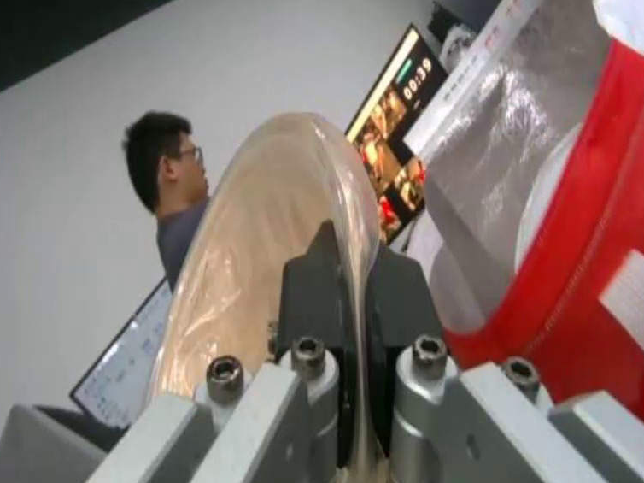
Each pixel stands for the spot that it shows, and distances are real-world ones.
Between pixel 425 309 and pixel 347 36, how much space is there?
179.85 inches

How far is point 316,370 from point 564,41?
463 mm

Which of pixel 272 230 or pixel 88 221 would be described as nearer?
pixel 272 230

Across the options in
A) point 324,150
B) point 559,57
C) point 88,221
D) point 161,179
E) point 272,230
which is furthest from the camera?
point 88,221

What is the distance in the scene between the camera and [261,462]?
0.07 meters

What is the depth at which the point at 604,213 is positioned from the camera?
0.667 ft

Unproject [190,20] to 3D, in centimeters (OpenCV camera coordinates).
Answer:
(-116.8, -147.3, 358.8)

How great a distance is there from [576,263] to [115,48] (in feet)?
11.94

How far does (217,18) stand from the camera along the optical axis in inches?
146.58

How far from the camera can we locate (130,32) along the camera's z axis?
327.9 centimetres

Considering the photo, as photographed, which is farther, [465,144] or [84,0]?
[84,0]

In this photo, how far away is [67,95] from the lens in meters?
2.87

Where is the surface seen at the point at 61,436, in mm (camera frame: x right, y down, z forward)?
(-729, 409, 1104)

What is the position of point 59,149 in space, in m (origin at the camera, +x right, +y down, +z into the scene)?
(-1.798, -0.474, 2.704)

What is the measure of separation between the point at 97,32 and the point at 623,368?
374.2cm

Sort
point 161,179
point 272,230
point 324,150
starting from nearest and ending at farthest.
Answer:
point 324,150, point 272,230, point 161,179

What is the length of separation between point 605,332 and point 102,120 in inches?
129.14

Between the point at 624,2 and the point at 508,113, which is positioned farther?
the point at 508,113

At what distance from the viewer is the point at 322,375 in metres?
0.09

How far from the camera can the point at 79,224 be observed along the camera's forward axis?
2.58 meters

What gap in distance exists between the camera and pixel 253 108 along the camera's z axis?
11.498 ft

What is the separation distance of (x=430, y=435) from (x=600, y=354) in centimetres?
17.4

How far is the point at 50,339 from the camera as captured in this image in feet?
7.47
